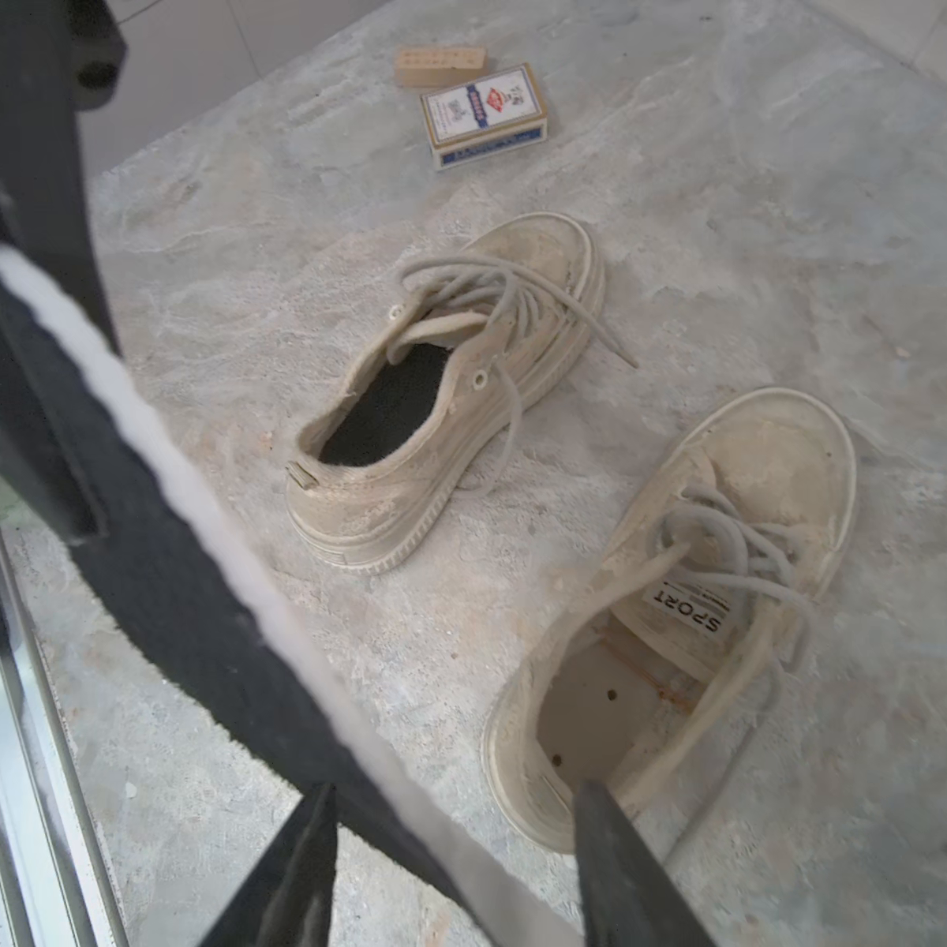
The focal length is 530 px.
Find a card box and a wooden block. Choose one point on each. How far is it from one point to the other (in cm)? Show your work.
Card box: at (486, 116), depth ≈ 41.1 cm
Wooden block: at (439, 64), depth ≈ 44.6 cm
Offset in the image plane ≈ 7.5 cm
Depth offset = 44.6 − 41.1 = 3.5 cm
Distance = √(offset in the image plane² + depth offset²) = √(7.5² + 3.5²) = 8.3 cm
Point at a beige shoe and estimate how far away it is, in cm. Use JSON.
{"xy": [661, 639], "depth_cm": 24.6}
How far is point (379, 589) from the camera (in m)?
0.316
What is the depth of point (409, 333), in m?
0.272
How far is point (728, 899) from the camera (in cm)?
24.5
